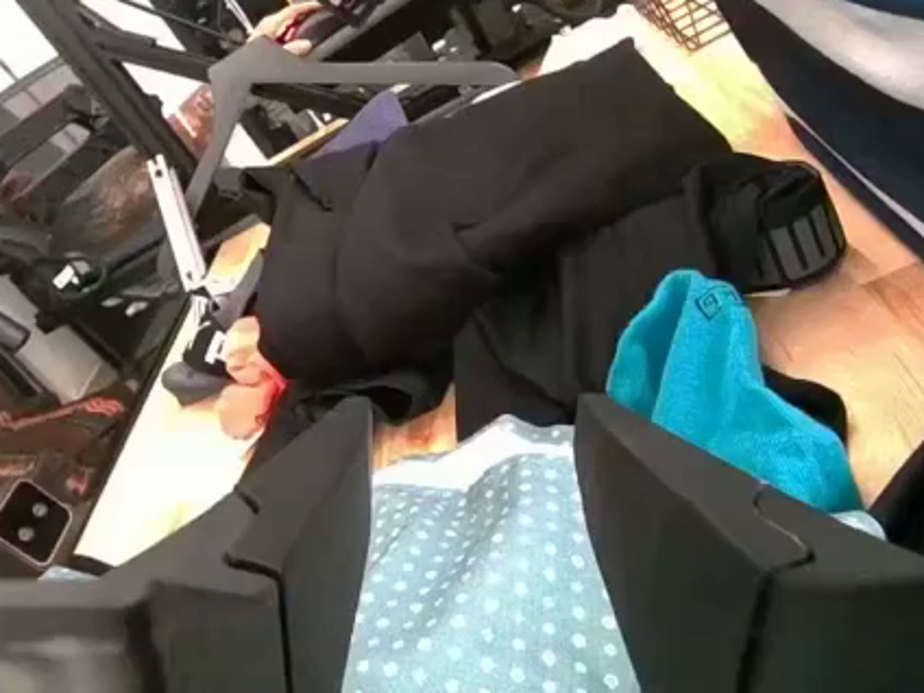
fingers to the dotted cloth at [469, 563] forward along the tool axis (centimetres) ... 6.3
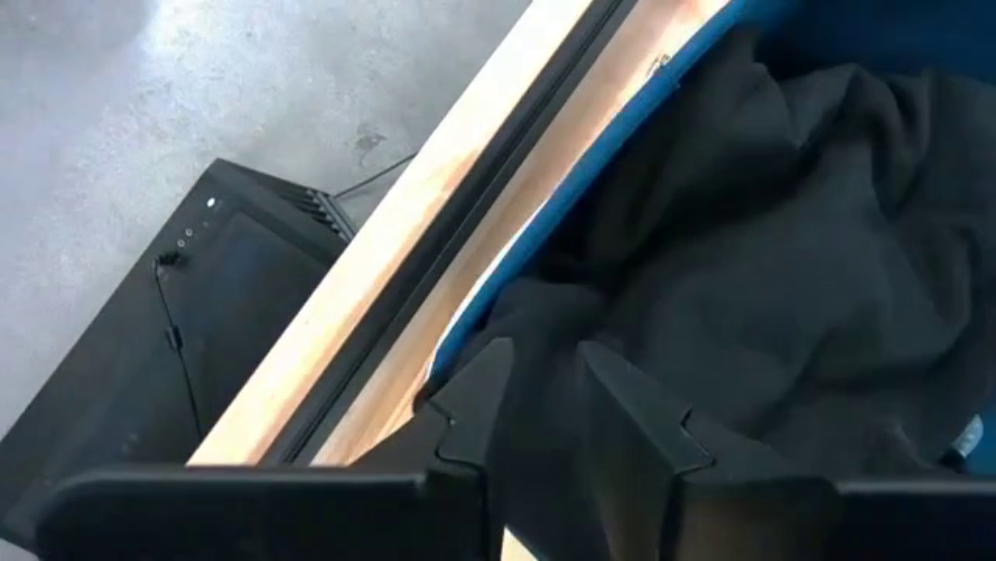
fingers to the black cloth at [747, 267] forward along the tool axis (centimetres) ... 6.0
